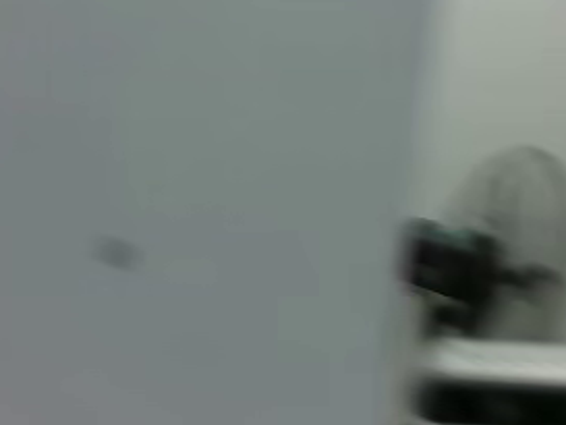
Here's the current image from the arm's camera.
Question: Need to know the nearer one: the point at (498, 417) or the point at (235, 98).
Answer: The point at (498, 417)

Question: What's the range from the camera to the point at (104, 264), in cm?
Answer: Approx. 90.9 cm

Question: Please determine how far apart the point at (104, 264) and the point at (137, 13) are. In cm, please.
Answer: Approx. 18.3 cm

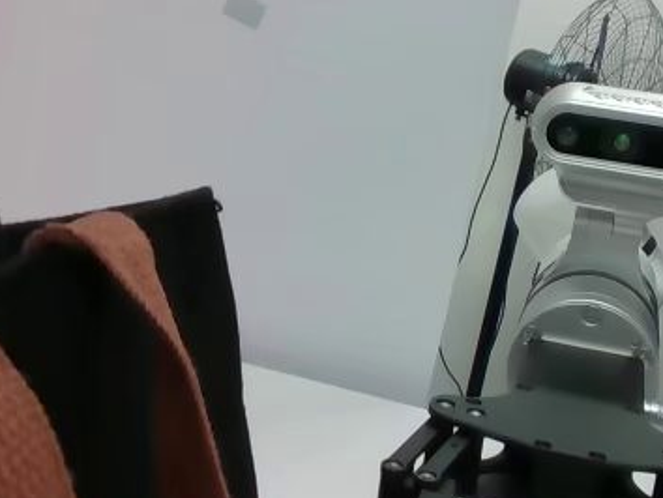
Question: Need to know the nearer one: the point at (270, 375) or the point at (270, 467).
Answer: The point at (270, 467)

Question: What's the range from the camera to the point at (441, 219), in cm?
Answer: Approx. 88.7 cm

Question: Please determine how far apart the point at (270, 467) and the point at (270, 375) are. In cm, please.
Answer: Approx. 19.3 cm

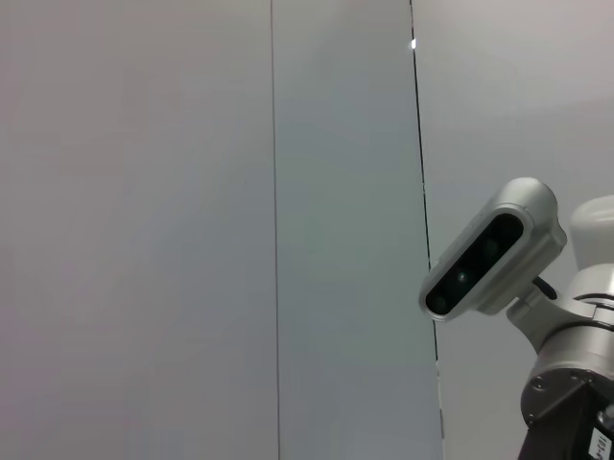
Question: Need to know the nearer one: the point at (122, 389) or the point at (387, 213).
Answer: The point at (122, 389)

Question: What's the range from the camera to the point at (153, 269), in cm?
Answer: Approx. 48.7 cm

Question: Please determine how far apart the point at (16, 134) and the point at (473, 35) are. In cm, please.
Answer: Approx. 68.9 cm

